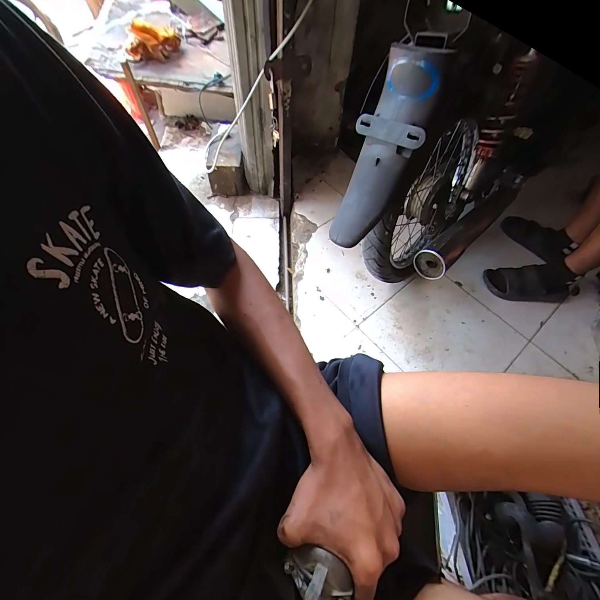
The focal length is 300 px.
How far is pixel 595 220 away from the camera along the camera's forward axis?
868 mm

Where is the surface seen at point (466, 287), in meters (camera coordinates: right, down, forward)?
(0.575, -0.043, 1.029)

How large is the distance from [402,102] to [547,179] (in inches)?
33.93

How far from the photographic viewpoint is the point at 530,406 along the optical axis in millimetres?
258

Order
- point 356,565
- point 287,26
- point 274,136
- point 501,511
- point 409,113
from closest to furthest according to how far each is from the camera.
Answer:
point 356,565
point 409,113
point 501,511
point 287,26
point 274,136

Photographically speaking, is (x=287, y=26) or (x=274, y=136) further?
(x=274, y=136)

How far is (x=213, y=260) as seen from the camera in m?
0.296

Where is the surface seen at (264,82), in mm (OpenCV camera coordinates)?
(-101, -612, 838)

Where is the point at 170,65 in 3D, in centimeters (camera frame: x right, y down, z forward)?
(-55.9, -101.4, 128.6)

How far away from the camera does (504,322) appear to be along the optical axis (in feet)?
3.192

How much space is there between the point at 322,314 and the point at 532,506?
66.5 cm

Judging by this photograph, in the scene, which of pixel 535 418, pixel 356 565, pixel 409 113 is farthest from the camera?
pixel 409 113

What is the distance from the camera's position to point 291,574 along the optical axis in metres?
0.248

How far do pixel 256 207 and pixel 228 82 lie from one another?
0.538 m

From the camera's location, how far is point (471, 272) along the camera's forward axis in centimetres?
104.0

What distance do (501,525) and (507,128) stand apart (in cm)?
84.4

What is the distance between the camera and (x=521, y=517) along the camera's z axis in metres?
0.590

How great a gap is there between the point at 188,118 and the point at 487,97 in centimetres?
136.3

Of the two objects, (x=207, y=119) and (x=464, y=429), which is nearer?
(x=464, y=429)

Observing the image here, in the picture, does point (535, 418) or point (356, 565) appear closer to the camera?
point (356, 565)

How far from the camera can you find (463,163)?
2.934 feet

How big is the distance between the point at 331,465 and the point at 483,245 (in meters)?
1.133

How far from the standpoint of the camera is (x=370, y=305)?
996 millimetres
